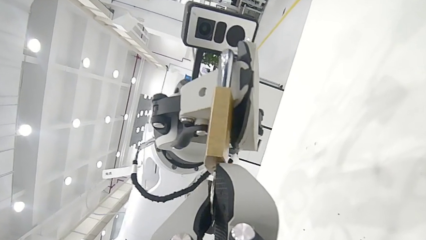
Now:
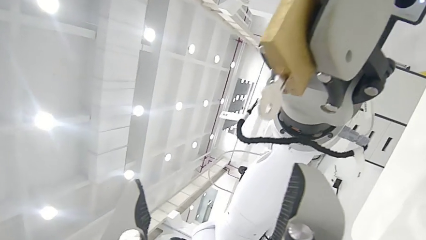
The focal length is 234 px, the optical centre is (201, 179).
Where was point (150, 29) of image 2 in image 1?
[34, 39]
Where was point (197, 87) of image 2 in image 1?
[94, 103]
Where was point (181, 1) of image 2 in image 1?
[70, 13]
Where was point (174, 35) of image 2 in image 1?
[63, 48]
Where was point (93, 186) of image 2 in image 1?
out of view
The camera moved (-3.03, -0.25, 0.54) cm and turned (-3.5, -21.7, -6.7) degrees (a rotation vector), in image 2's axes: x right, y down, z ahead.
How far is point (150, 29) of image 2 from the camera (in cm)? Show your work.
Same point in image 1: (34, 39)
Lens distortion: too large to triangulate
Estimated depth ≈ 404.3 cm
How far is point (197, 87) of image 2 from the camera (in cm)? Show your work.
Same point in image 1: (94, 103)
Lens distortion: small
Corrected for the turn = (94, 103) rotated by (3.5, 21.7, 6.7) degrees = (197, 88)
Shift in y = 88 - 87 = 1 px, too small to triangulate
Estimated depth ≈ 567.6 cm
